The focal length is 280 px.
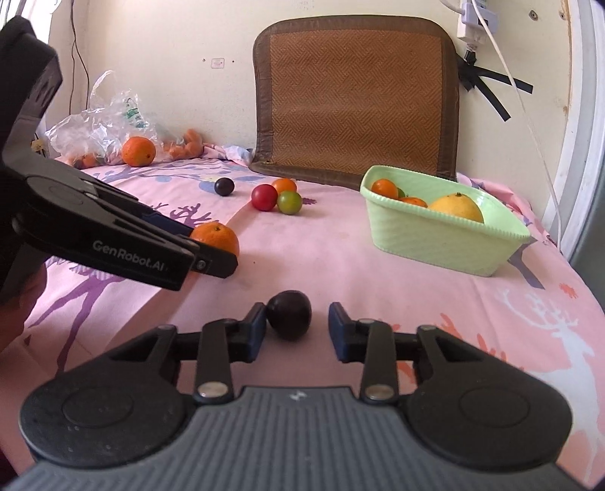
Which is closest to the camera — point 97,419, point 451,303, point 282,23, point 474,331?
point 97,419

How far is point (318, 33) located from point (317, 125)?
184mm

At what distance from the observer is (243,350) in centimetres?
9.4

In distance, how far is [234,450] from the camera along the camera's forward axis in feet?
0.127

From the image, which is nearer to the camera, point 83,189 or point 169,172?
point 83,189

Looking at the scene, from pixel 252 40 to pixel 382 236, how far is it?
1.616 ft

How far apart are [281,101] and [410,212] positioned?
0.402m

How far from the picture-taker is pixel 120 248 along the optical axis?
0.313 feet

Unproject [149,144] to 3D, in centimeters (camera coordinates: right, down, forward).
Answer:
(-28.0, -18.8, 46.9)

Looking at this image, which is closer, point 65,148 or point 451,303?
point 451,303

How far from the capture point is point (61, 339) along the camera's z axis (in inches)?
4.85

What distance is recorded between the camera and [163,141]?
0.507 m

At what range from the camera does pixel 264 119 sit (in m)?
0.527

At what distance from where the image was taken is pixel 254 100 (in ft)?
1.723

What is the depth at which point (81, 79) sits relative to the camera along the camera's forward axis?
0.595 meters

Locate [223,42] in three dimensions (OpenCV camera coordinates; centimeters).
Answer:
(-15.4, -42.7, 48.0)

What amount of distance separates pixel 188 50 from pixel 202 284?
23.35 inches

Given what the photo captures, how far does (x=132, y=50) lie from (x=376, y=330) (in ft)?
2.752

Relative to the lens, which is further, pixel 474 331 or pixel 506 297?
pixel 506 297

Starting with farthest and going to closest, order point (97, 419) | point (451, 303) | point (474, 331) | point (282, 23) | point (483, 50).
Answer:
point (282, 23), point (483, 50), point (451, 303), point (474, 331), point (97, 419)

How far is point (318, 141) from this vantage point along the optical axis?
0.512 metres

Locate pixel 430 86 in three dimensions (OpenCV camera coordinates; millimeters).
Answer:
(234, -269, 393)

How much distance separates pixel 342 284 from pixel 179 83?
0.615 meters
